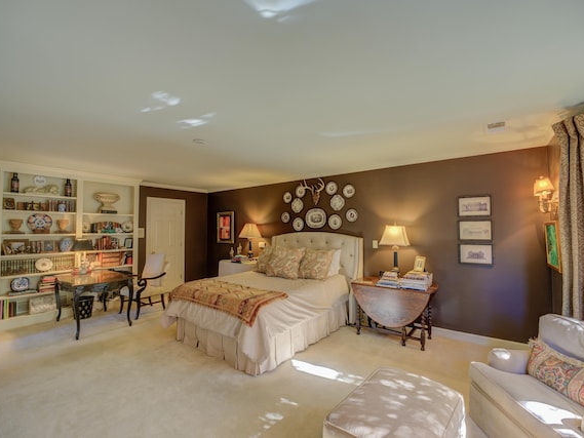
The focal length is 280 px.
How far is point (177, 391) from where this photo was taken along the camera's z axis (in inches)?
90.7

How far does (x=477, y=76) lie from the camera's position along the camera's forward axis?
5.32ft

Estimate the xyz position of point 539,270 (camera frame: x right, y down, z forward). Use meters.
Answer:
(2.57, 0.53, 2.84)

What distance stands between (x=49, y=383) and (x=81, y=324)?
160 centimetres

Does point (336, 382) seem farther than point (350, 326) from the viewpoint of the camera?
No

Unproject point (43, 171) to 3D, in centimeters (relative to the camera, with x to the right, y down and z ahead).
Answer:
(-356, -68, 411)

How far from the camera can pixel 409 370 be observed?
256cm

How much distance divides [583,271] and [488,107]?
1.40 metres

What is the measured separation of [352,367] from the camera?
2.66 m

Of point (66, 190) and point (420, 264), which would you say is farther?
point (66, 190)

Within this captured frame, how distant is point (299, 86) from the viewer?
69.0 inches

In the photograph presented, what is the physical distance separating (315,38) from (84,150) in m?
3.10

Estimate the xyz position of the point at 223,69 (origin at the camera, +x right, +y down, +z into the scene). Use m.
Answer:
(-0.38, -0.84, 1.58)

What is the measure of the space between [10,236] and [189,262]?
278 cm

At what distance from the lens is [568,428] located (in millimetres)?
1245

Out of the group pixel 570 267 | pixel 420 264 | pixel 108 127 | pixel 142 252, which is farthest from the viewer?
pixel 142 252

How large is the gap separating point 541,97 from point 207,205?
582 cm

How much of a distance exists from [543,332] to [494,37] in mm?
1874

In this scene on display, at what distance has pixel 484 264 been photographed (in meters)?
3.14

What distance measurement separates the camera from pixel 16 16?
121cm

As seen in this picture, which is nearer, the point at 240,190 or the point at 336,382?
the point at 336,382

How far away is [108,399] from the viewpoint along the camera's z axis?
2.20m

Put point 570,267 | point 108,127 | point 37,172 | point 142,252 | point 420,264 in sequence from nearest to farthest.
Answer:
point 570,267 → point 108,127 → point 420,264 → point 37,172 → point 142,252
